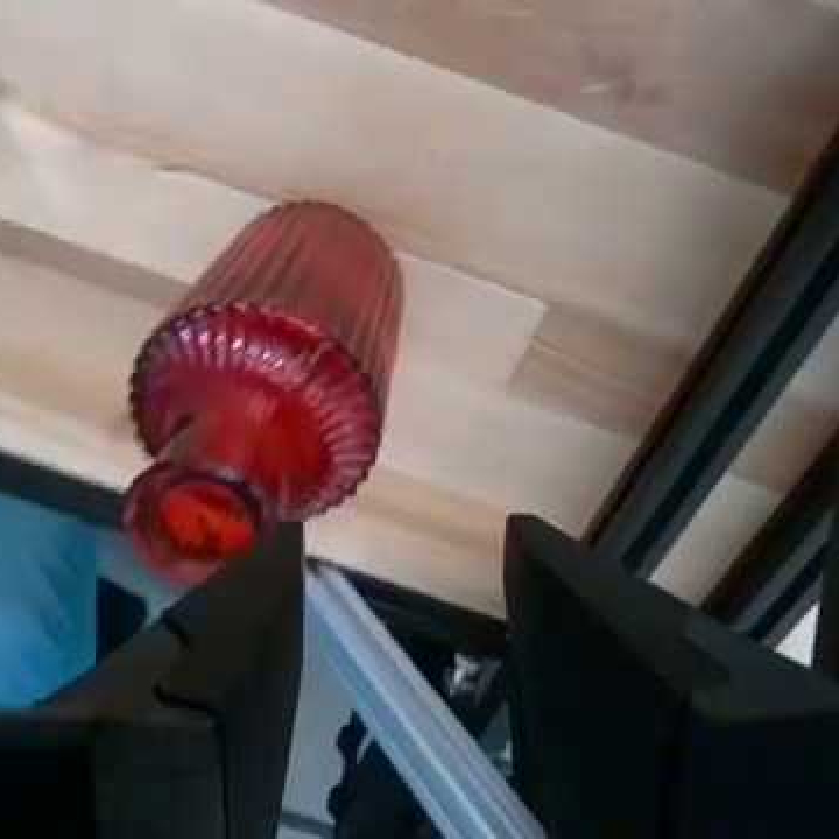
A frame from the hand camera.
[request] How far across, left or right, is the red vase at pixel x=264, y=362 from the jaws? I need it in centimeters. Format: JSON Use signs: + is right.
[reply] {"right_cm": -2.5}
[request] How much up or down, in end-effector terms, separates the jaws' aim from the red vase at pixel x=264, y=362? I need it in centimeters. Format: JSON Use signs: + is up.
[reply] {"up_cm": 1.0}
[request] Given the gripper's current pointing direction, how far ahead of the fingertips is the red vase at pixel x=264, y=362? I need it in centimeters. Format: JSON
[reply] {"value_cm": 6.3}
